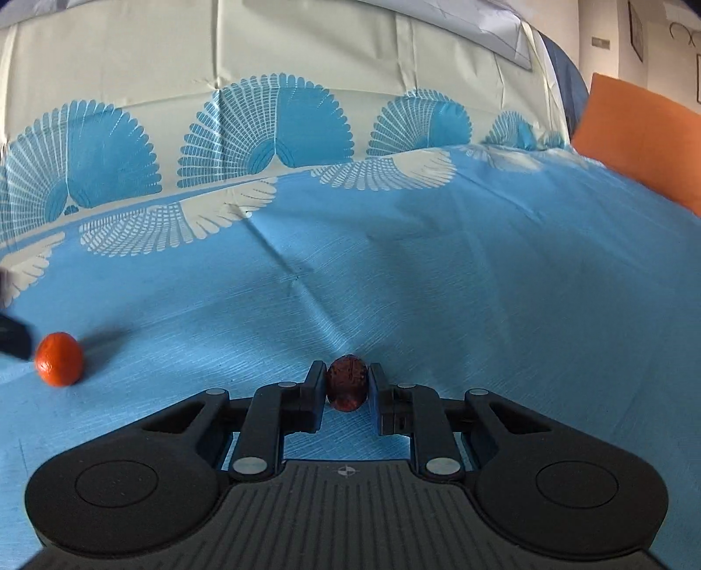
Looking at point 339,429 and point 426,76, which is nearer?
point 339,429

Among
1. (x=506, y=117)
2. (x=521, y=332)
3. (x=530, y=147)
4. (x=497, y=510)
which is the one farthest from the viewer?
(x=530, y=147)

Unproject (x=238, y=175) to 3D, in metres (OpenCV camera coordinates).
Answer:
(-0.149, -0.161, 0.407)

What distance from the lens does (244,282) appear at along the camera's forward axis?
0.221 meters

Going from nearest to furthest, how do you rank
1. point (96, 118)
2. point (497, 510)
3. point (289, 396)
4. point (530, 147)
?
point (497, 510) < point (289, 396) < point (96, 118) < point (530, 147)

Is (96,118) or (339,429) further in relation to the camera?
(96,118)

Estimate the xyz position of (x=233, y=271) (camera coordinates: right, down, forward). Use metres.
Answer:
(-0.085, -0.017, 0.233)

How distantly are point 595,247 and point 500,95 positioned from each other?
518mm

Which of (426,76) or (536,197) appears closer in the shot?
(536,197)

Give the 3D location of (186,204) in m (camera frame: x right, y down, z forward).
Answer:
(-0.191, -0.107, 0.345)

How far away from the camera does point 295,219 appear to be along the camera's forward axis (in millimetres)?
301

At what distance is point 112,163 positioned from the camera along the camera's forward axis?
30.8 cm

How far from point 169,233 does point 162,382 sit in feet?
0.633

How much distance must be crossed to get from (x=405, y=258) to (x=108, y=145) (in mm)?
381

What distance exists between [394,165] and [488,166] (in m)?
0.173

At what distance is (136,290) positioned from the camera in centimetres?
21.5

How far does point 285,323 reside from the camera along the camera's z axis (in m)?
0.189

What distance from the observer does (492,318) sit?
19.1 cm

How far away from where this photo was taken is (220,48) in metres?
0.322

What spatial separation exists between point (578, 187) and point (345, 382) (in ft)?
1.933

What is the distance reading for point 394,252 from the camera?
251 mm

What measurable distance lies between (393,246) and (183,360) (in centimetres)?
17.5

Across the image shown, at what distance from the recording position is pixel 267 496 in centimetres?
4.8
